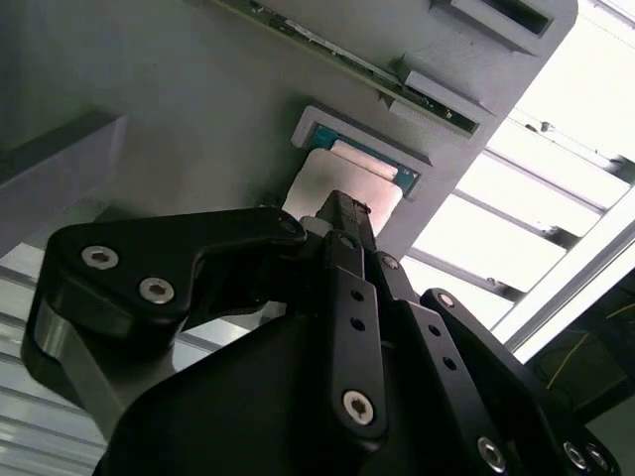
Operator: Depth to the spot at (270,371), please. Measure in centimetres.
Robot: 7.1 centimetres
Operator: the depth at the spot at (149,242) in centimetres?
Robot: 8.1 centimetres
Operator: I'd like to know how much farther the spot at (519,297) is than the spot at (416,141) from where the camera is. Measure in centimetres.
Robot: 5.2 centimetres
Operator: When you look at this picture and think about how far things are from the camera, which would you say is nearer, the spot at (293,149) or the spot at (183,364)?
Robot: the spot at (293,149)
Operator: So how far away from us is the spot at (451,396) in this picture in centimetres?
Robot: 7.3 centimetres
